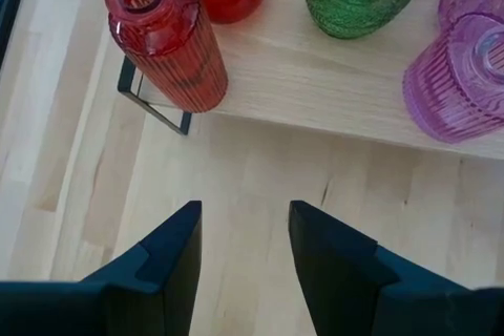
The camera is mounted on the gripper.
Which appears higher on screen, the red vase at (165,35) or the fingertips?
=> The red vase at (165,35).
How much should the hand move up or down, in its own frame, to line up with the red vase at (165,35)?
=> Up by 2.1 in.
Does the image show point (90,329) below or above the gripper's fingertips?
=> Below.
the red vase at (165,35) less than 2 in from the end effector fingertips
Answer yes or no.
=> No.
